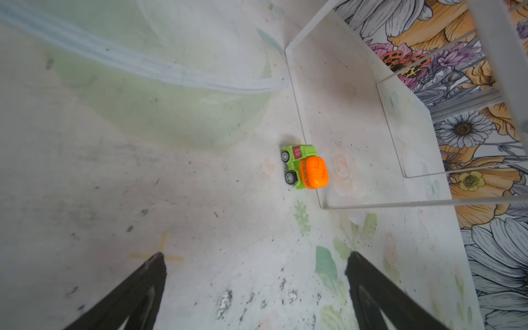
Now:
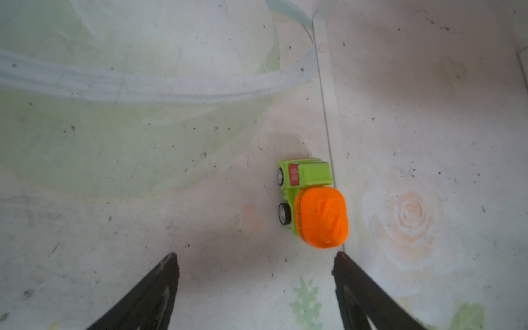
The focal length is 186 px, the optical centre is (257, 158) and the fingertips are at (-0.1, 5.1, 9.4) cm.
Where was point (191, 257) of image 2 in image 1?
[240, 188]
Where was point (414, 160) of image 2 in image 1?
[340, 137]
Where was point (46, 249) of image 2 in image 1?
[151, 181]
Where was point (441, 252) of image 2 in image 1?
[356, 186]
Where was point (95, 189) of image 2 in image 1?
[177, 143]
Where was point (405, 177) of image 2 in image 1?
[337, 146]
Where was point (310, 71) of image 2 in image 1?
[287, 80]
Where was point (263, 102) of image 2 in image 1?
[266, 96]
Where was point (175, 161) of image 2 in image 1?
[223, 128]
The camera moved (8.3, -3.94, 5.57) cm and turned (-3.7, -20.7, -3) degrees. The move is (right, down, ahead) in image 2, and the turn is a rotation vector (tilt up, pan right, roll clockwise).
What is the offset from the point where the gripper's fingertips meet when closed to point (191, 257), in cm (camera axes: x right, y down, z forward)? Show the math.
In image 1: (240, 188)
Lens distortion: small
Without the rotation = (240, 188) rotated by (3.7, 20.7, 3) degrees = (307, 177)
Parallax in x = 307 - 191 = 116 px
Pixels from centre = 307 - 257 = 50 px
Depth = (focal length * move right - pixels from centre * move ahead) / parallax = (186 * 8.3 - 50 * 5.57) / 116 = (1543.8 - 278.5) / 116 = 1265.3 / 116 = 10.9 cm
Right of the camera ~ -3.9 cm
Down from the camera ~ 5.4 cm
Offset = (right, down, depth) - fingertips = (-3.9, 5.4, 10.9) - (-0.1, 5.1, 9.4) = (-3.8, 0.3, 1.5) cm
Between the fingers? maybe
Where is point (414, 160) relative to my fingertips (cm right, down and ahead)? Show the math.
In image 1: (340, 137)
Lens distortion: small
Without the rotation = (340, 137) rotated by (3.7, 20.7, 3) degrees = (445, 125)
Parallax in y = 125 - 160 = -35 px
Pixels from centre = 125 - 158 = -33 px
Depth = (focal length * move down - pixels from centre * move ahead) / parallax = (186 * (-3.94) - (-33) * 5.57) / (-35) = (-732.84 - (-183.81)) / (-35) = -549.03 / (-35) = 15.7 cm
Right of the camera ~ 13.4 cm
Down from the camera ~ 0.2 cm
Offset = (right, down, depth) - fingertips = (13.4, 0.2, 15.7) - (-0.1, 5.1, 9.4) = (13.5, -4.9, 6.3) cm
Between the fingers? no
